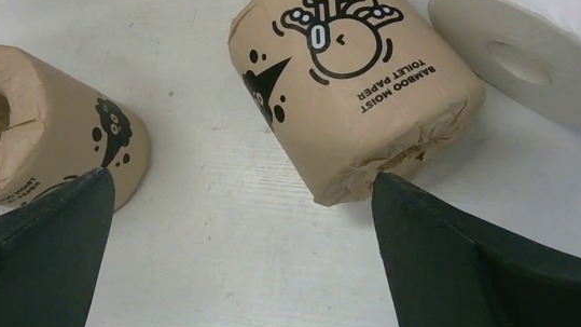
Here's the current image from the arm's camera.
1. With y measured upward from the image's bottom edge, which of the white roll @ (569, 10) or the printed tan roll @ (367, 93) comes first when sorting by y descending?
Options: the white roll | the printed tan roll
the white roll
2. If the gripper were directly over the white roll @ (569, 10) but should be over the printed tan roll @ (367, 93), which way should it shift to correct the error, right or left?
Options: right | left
left
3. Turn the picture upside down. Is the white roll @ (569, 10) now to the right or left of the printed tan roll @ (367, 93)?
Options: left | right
left
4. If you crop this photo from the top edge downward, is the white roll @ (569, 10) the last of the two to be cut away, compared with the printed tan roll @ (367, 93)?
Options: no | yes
no
